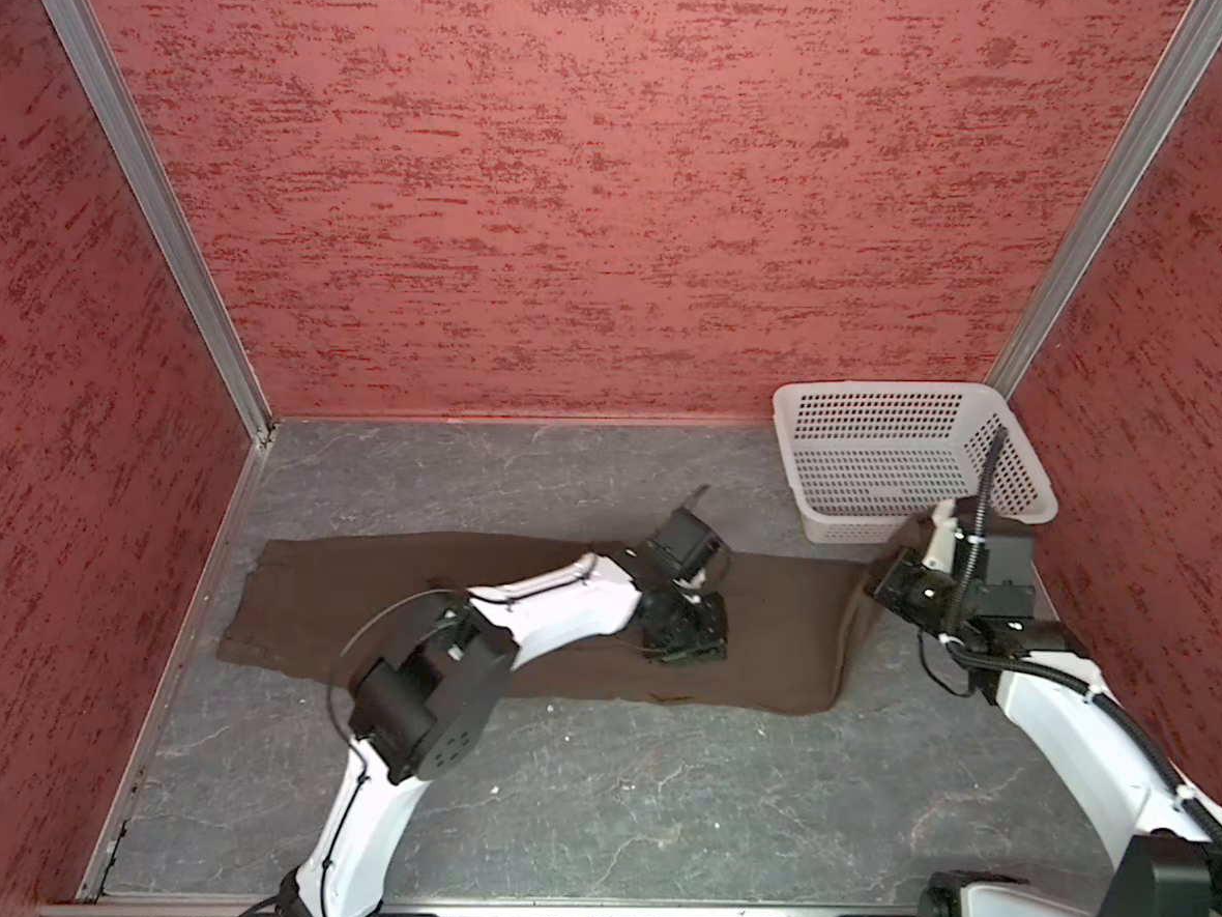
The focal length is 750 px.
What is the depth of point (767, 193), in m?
0.953
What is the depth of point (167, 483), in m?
1.011
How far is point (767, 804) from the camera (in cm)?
85.5
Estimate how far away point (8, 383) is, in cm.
73.1
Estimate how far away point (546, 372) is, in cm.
120.0
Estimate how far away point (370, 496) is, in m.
1.132
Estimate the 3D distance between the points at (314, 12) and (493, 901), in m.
0.966
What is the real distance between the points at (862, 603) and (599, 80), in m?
0.673
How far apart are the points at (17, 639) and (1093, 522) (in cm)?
126.9
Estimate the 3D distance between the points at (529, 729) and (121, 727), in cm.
49.8
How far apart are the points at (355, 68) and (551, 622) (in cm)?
66.8
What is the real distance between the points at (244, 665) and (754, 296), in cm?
85.1
